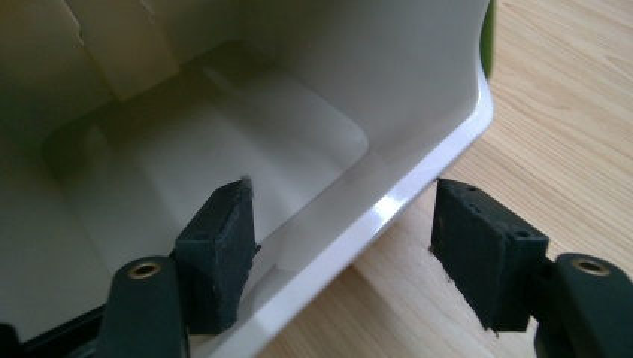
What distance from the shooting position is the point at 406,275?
13.6 cm

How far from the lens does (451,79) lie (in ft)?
0.384

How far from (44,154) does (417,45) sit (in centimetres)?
18.4

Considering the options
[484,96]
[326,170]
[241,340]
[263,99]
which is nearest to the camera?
[241,340]

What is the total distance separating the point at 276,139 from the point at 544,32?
199 mm

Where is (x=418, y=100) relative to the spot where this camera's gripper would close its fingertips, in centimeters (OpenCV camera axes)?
(3.4, -3.9, 2.2)

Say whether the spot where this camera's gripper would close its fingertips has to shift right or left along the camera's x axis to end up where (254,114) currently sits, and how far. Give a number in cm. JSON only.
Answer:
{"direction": "left", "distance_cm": 4.2}

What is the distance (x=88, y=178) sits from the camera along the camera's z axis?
0.509 ft

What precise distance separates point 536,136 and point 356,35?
0.113m

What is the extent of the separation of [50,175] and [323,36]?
0.147m

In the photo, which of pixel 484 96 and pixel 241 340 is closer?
pixel 241 340

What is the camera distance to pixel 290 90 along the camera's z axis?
18.6 centimetres

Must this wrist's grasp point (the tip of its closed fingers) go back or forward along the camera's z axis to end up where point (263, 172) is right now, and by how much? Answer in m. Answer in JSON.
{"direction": "forward", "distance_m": 0.045}

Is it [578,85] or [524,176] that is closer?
[524,176]

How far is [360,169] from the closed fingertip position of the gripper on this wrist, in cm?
4.4

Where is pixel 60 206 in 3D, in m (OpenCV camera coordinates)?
(-0.107, 0.012, 0.134)

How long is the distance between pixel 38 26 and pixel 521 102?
0.243 metres

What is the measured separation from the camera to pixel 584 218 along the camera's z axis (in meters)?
0.149

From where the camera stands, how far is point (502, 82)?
0.637ft

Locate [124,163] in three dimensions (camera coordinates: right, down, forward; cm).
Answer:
(-9.5, -0.8, 16.0)

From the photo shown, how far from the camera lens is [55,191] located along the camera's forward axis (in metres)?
0.143

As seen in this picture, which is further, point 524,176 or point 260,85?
point 260,85

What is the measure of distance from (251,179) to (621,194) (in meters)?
0.178

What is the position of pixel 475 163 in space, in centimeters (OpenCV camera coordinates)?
(8.1, -0.8, 16.4)

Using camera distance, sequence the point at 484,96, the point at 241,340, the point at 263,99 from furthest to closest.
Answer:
the point at 263,99, the point at 484,96, the point at 241,340

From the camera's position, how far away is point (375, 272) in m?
0.136

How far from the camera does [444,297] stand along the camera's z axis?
0.131m
